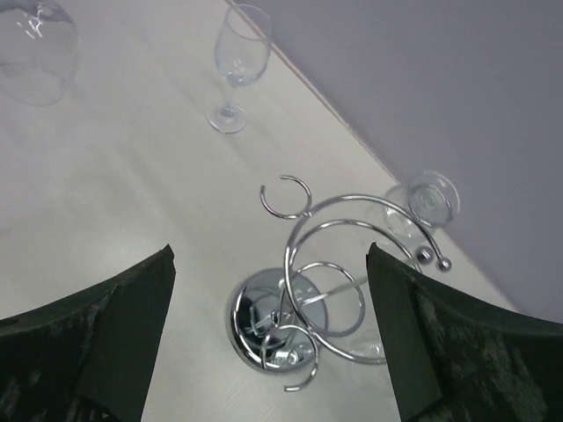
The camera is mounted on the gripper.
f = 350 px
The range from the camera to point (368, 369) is 506 mm.
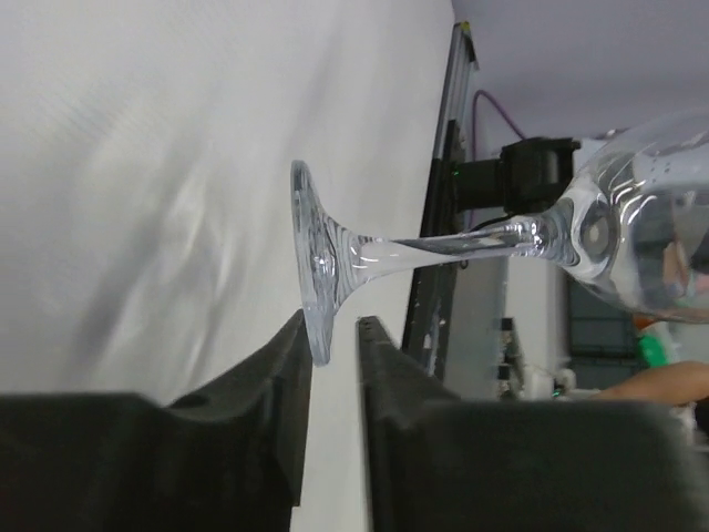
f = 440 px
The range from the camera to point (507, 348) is 1047 mm.
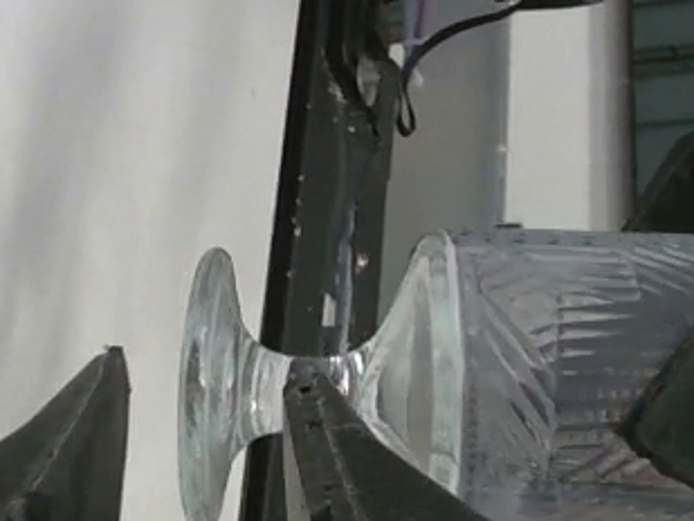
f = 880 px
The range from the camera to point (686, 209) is 219 mm.
